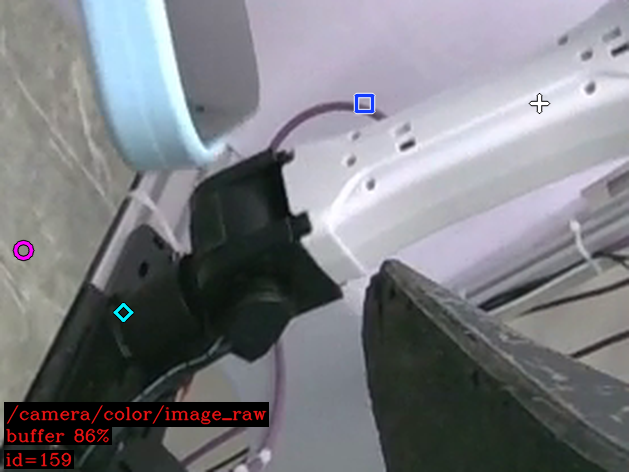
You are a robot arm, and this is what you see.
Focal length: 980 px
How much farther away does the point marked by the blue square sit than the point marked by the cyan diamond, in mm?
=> About 246 mm further away.
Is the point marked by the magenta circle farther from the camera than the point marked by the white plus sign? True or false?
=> true
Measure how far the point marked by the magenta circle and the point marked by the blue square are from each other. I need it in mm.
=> Approximately 347 mm.
